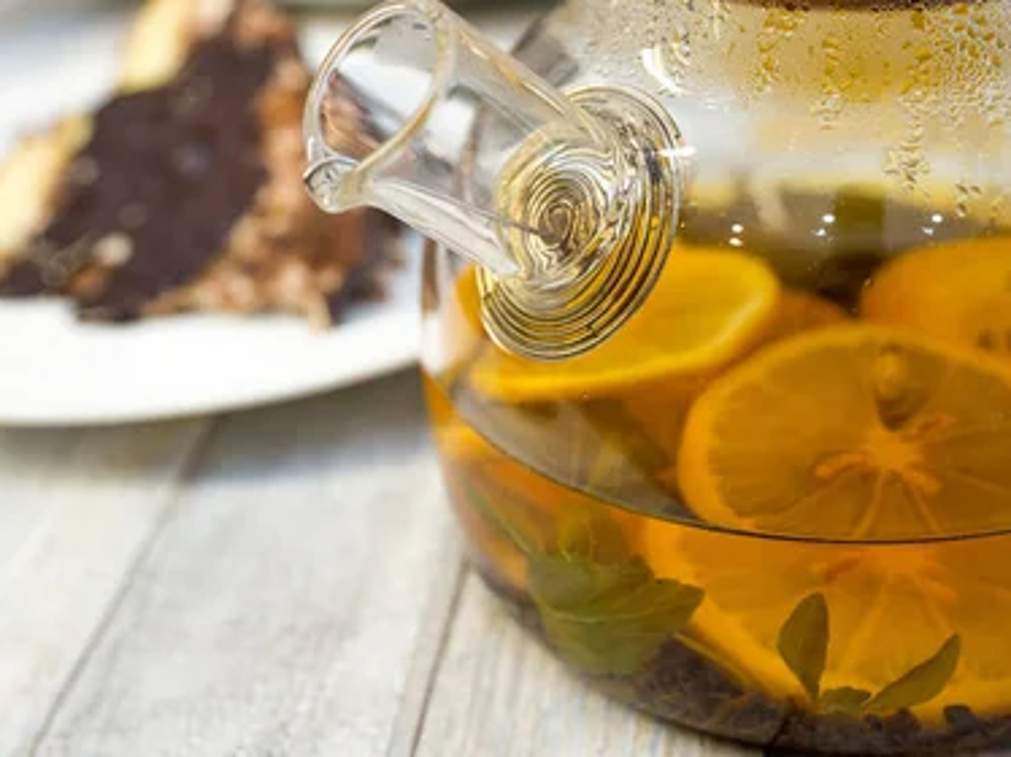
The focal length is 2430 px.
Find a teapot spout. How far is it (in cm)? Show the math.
Position in the image: (498, 171)
Edges: (328, 55), (655, 277)
Size in pixels = sqrt((655 - 328)**2 + (277 - 55)**2) = 395 px
True size ~ 5.7 cm
Depth = focal length * true size / size in pixels = 2430 * 5.7 / 395 = 35.1 cm
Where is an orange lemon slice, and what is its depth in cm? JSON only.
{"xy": [925, 601], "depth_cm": 34.9}
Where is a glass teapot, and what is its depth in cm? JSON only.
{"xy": [842, 260], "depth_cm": 35.8}
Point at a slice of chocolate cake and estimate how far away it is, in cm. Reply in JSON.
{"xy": [187, 182], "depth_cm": 52.3}
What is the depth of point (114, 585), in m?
0.418
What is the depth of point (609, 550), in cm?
36.3
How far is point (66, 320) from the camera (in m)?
0.499
